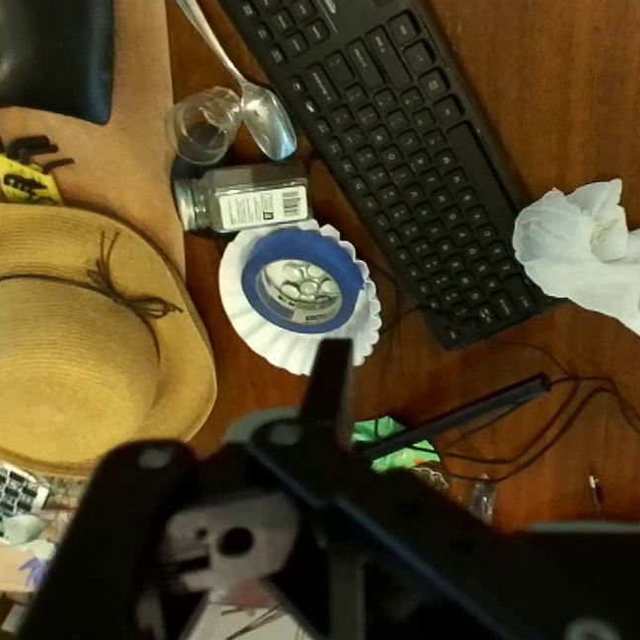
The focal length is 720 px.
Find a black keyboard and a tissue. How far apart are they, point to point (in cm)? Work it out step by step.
Black keyboard: at (387, 133), depth ≈ 58.4 cm
Tissue: at (598, 251), depth ≈ 61.3 cm
Gap across the image ≈ 20.1 cm
Depth gap = 61.3 − 58.4 = 2.9 cm
Total distance = √(gap across the image² + depth gap²) = √(20.1² + 2.9²) = 20.3 cm
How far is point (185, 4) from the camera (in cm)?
55.9
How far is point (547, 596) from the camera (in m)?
0.073
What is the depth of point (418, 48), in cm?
54.8
